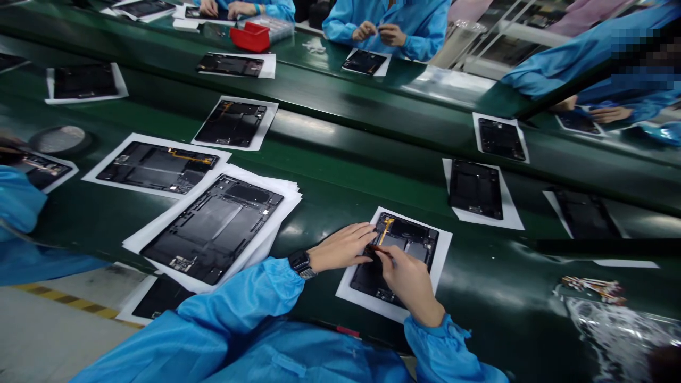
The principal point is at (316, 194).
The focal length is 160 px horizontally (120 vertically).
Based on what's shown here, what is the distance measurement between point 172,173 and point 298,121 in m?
0.419

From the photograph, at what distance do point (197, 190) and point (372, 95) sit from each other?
2.434 feet

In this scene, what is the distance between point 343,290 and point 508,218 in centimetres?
52.9

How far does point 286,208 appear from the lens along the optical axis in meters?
0.346

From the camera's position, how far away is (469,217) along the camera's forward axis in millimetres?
449

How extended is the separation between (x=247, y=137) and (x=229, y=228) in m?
0.362

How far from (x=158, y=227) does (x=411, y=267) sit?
0.461 m

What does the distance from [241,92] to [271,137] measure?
273 mm

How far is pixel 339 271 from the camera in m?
0.361

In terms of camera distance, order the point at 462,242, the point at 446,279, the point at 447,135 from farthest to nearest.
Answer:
the point at 447,135 > the point at 462,242 > the point at 446,279

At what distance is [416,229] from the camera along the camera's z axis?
0.412 metres

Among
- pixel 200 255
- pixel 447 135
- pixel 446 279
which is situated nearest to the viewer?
pixel 200 255

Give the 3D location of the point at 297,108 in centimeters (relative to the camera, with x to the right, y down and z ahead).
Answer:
(-6.5, -39.2, 56.9)

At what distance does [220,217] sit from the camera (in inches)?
13.12

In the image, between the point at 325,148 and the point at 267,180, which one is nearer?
the point at 267,180

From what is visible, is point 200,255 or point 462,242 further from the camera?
point 462,242

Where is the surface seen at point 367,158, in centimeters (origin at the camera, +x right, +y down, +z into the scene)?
(15.5, -14.6, 50.1)

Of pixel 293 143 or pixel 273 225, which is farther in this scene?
pixel 293 143

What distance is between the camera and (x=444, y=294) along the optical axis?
36.3 centimetres

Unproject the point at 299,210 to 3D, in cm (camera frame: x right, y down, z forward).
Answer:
(-4.3, 5.5, 42.0)

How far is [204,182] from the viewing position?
0.359 m

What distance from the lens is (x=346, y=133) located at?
0.537m

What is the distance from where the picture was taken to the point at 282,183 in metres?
0.394
